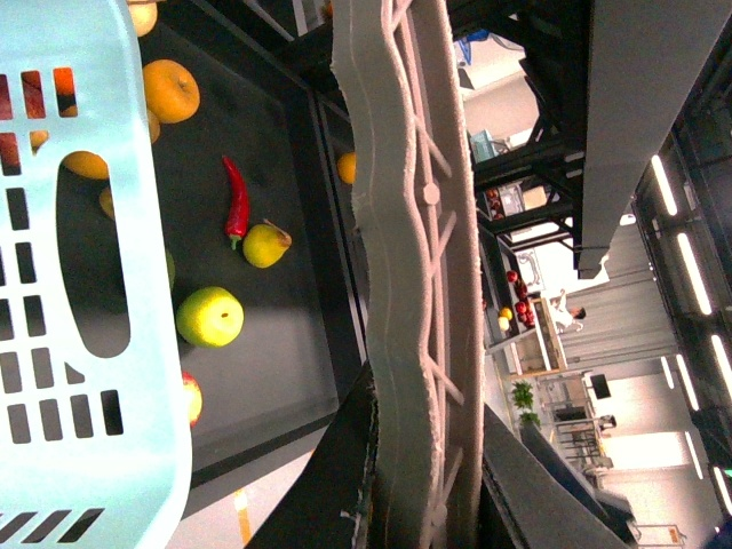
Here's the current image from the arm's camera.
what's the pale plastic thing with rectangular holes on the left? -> a plastic basket or crate
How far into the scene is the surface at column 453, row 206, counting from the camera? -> 7.3 centimetres
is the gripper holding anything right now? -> No, nothing is visibly held in the gripper.
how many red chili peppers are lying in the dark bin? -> There is one red chili pepper.
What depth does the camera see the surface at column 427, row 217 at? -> 7.1 centimetres
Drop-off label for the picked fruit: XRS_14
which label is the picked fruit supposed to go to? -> XRS_14
